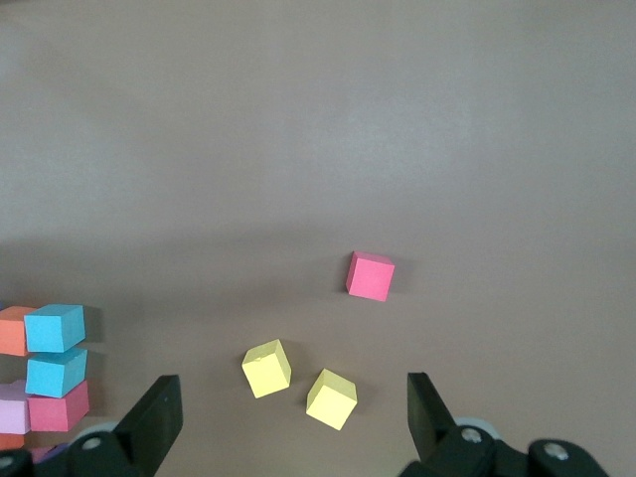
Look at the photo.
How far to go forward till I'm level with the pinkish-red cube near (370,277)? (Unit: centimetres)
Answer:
The pinkish-red cube near (370,277) lies ahead of the gripper tips, along the gripper axis, by 42.3 cm.
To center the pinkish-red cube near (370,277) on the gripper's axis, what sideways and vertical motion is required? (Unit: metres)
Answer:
The sideways and vertical offset from the gripper's axis to the pinkish-red cube near (370,277) is 0.091 m right and 0.047 m down.
